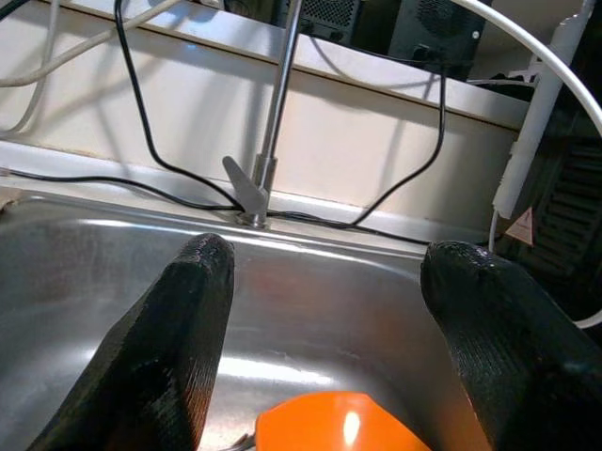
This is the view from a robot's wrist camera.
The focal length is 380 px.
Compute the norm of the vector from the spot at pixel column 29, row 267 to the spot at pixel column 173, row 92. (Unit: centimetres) approximately 26.3 centimetres
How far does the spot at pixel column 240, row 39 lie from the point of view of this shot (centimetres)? approximately 45.0 centimetres
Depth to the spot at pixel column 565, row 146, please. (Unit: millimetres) approximately 409 millimetres
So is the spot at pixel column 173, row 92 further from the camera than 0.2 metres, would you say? yep
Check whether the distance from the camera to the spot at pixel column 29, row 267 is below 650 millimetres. yep
